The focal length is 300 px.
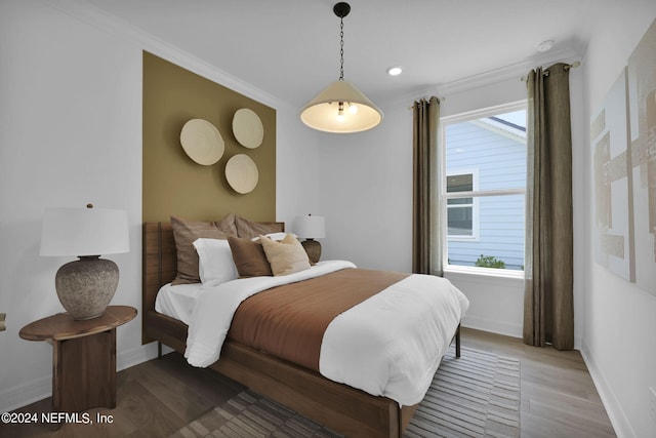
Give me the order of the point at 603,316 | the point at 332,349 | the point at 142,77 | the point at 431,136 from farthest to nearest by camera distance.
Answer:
the point at 431,136 > the point at 142,77 > the point at 603,316 > the point at 332,349

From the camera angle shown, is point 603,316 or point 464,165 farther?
point 464,165

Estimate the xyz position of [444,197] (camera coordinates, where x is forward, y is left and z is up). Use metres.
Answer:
(3.63, -1.43, 0.26)

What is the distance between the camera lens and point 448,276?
3.46 meters

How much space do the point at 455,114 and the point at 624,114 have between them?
2.03 m

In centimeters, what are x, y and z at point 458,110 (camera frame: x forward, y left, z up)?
(345, -152, 127)

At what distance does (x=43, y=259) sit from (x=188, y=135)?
1481mm

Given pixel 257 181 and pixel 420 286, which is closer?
pixel 420 286

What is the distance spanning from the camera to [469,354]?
2623 millimetres

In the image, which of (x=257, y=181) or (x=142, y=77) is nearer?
(x=142, y=77)

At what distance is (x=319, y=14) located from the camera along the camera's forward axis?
2.29 meters

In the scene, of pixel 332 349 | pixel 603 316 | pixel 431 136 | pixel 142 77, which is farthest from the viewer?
pixel 431 136

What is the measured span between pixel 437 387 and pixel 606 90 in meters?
2.35

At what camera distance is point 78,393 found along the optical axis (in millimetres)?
1771

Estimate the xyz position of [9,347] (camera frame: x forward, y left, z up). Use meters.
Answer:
(1.90, 2.04, -0.82)

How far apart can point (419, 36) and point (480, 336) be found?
2950mm

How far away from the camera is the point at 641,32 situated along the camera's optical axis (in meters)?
1.47

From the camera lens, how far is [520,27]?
243 cm

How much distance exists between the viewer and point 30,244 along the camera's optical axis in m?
1.97

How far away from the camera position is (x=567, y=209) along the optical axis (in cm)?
273

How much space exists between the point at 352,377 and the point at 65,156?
8.03 feet

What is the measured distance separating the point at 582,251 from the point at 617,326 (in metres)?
1.11

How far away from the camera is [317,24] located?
240 centimetres
